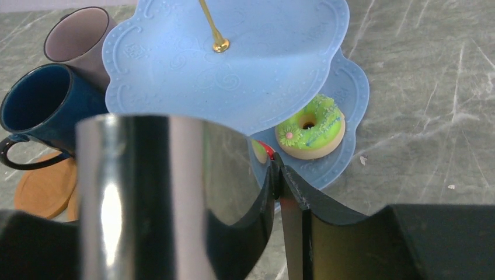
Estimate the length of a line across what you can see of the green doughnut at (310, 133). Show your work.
Real size ~ 6.3 cm
Opposite edges: (286, 152), (339, 111)
Size in the image = sqrt((339 - 286)**2 + (152 - 111)**2) = 67 px
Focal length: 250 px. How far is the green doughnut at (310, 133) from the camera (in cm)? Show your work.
Depth = focal length * real size / size in the image = 250 * 6.3 / 67 = 23.5 cm
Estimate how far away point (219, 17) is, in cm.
22.7
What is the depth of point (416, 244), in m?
0.031
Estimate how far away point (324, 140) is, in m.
0.233
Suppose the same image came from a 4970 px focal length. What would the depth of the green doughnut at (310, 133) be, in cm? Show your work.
Depth = focal length * real size / size in the image = 4970 * 6.3 / 67 = 467.3 cm
